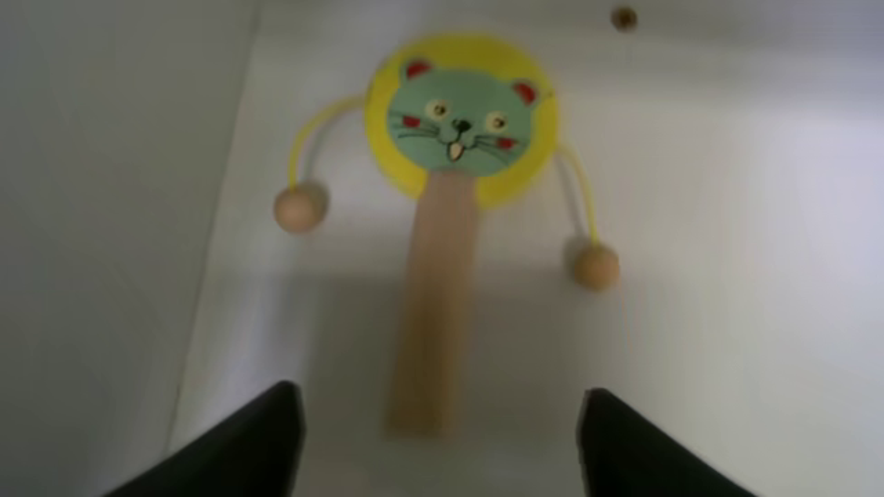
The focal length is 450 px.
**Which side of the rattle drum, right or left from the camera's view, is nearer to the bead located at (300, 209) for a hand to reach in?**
Left.

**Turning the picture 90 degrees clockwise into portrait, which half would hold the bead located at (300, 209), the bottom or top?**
Top.

